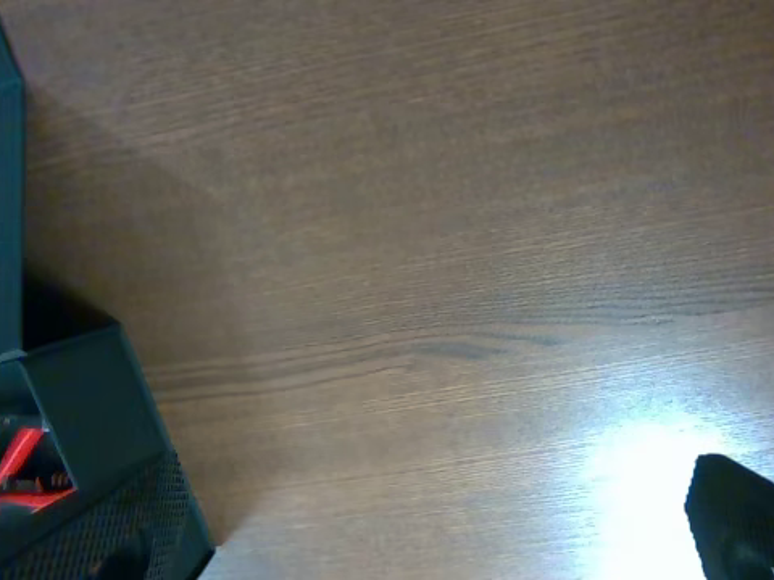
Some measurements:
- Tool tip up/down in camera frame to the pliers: down
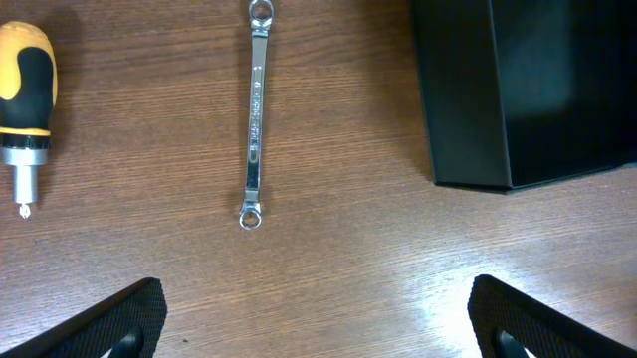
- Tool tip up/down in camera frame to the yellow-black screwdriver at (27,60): up
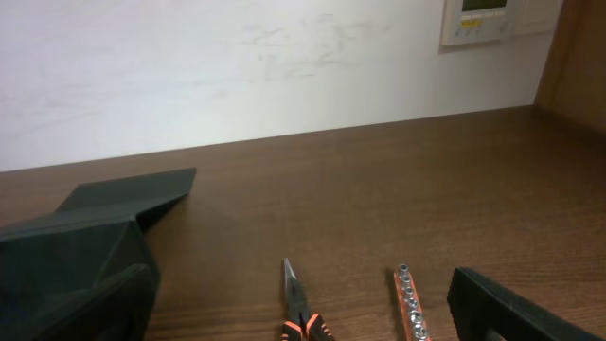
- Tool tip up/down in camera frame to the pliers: down
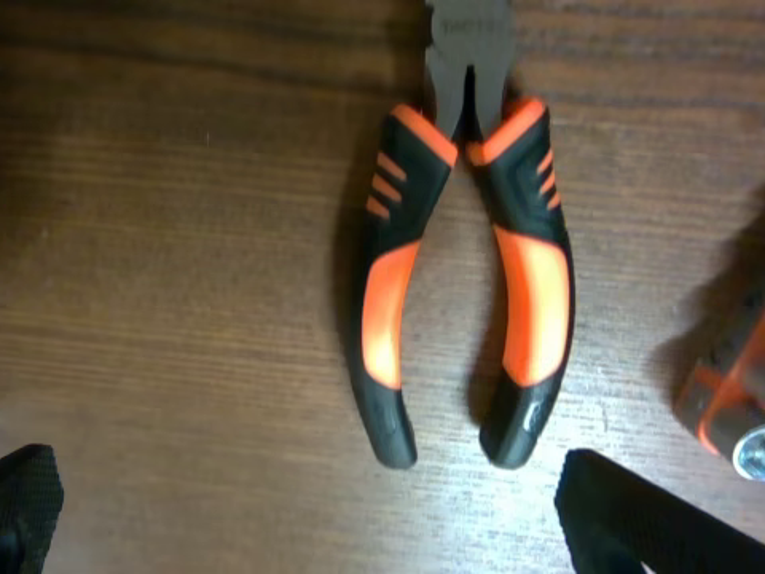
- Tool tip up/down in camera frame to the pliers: up
